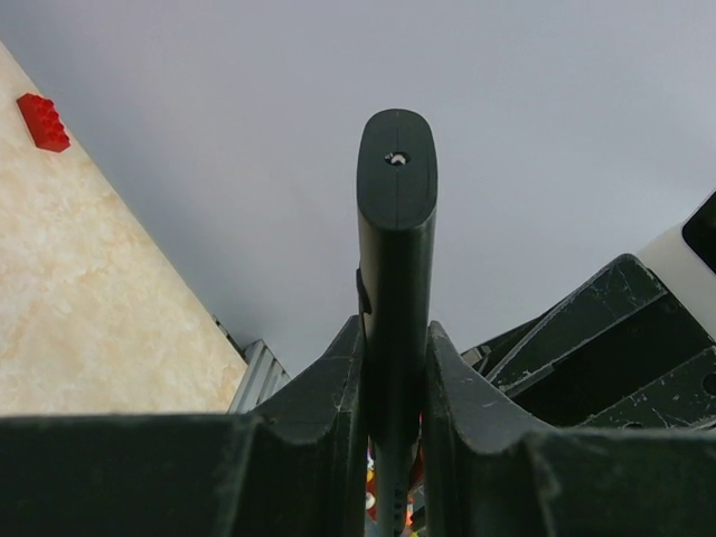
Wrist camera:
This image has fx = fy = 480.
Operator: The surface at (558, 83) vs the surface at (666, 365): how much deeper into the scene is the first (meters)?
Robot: 0.496 meters
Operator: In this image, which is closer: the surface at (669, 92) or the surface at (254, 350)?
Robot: the surface at (669, 92)
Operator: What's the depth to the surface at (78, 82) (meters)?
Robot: 0.709 meters
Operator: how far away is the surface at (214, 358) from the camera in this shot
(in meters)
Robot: 0.723 meters
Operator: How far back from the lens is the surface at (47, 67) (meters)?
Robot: 0.703 meters
